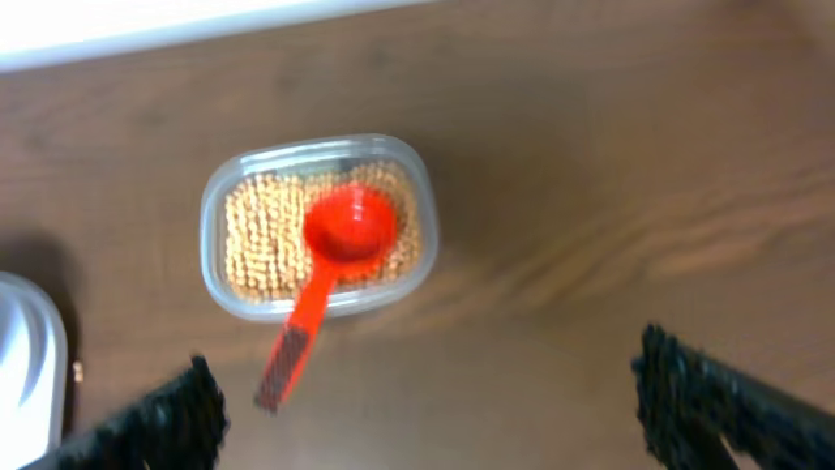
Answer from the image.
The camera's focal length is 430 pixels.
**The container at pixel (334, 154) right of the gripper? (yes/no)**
No.

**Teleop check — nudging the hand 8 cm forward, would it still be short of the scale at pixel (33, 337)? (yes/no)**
Yes.

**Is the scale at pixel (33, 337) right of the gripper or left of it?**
Left.

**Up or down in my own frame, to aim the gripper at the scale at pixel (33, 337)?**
Down.

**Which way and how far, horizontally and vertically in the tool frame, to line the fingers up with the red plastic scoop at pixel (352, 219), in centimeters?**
Left 4.5 cm; down 4.8 cm.

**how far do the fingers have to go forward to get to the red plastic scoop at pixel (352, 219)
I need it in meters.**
0.212 m.

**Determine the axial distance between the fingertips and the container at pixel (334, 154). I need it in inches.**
9.3 in.

